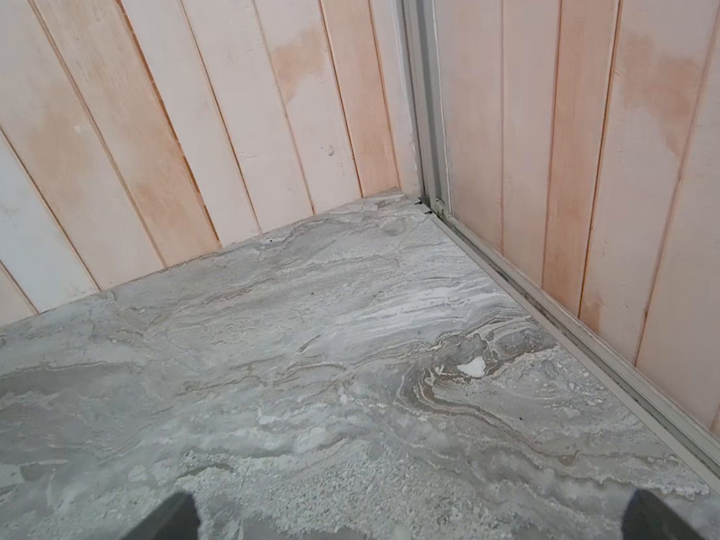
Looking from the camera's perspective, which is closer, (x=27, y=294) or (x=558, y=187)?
(x=558, y=187)

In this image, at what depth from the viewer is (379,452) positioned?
0.298 metres

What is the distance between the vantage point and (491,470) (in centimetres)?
26.9

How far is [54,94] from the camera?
452 millimetres

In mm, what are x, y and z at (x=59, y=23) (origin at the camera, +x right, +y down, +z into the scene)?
(-268, -210, 429)

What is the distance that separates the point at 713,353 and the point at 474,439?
17.6 centimetres

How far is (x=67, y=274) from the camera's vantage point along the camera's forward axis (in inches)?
20.64

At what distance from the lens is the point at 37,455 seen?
36.7 cm

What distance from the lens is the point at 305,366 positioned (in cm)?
37.6

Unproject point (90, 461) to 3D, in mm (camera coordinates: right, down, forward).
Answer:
(-196, 133, 350)

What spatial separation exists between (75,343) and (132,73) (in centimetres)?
25.7

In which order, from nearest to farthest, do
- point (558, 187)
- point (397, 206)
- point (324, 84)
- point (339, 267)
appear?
point (558, 187) → point (339, 267) → point (324, 84) → point (397, 206)

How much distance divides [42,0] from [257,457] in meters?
0.416

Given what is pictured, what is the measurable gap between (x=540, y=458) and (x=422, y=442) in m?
0.078

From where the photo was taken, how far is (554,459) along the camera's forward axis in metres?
0.264

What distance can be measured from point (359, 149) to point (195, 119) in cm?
18.8

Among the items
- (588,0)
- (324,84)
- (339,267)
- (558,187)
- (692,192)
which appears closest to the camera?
(692,192)

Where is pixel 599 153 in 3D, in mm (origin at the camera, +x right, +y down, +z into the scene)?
(189, -86, 323)

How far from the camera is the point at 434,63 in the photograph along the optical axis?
49.9 cm

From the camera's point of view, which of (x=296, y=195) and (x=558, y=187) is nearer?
(x=558, y=187)

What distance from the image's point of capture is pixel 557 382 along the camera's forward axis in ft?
1.004

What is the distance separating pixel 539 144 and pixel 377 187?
0.249 meters

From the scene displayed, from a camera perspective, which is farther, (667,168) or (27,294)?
(27,294)
